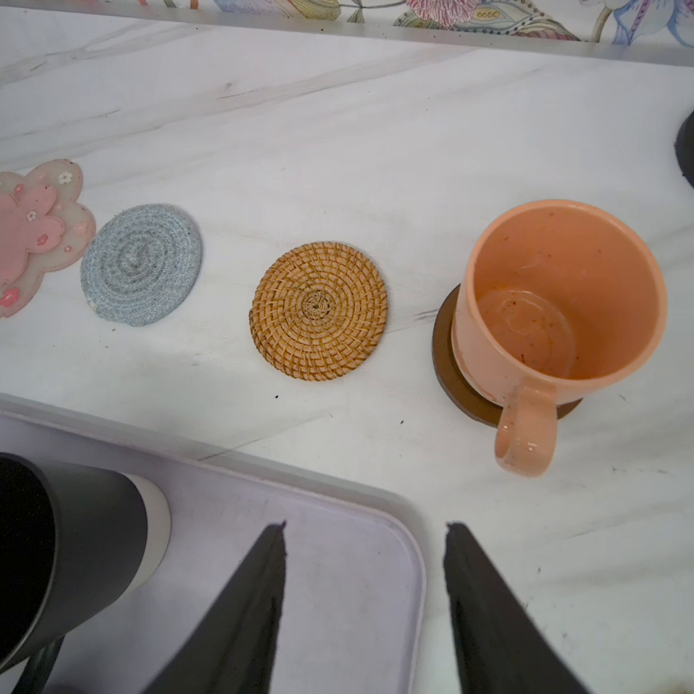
Is the fingertip distance to the woven tan disc at <319, 312> shorter than 0.1 metres? Answer yes or no.
=> no
Could you estimate how far the peach mug at <560, 299> is from the fingertips of the gripper?
=> roughly 0.22 metres
